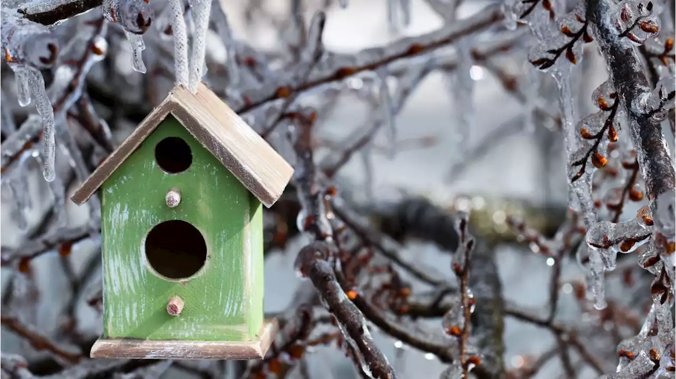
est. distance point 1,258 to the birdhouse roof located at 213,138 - 15.8 cm
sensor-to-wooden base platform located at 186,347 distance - 36.9 cm
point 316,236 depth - 41.9 cm
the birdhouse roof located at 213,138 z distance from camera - 35.8 cm
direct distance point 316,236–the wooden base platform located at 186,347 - 7.8 cm
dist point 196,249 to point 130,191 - 5.3 cm
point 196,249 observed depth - 41.6 cm
